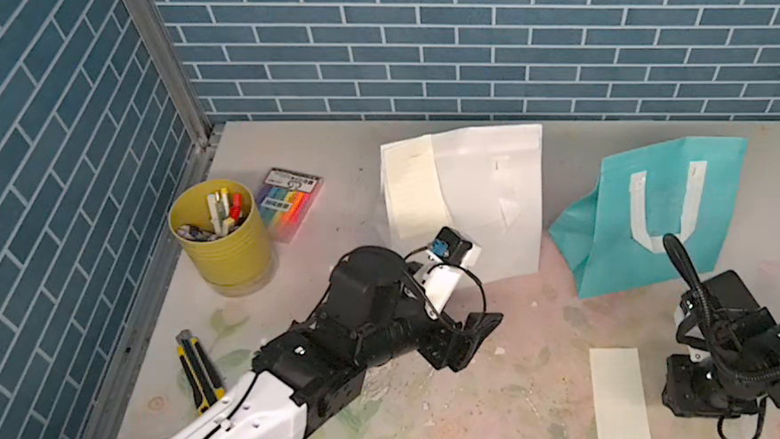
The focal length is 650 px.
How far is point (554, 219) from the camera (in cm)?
99.0
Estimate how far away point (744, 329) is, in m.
0.662
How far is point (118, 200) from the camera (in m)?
1.001
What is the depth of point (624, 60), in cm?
115.0
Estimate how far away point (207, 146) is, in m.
1.238
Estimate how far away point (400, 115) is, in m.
1.272
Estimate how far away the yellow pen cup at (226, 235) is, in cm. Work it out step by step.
True span ≈ 18.9 cm
Edge pixels: (188, 183), (265, 287)
Span in pixels = √((265 − 188)² + (287 − 183)²) = 129 px
Distance from the camera = focal length × true span ÷ span in pixels = 650 × 18.9 ÷ 129 = 95.2 cm
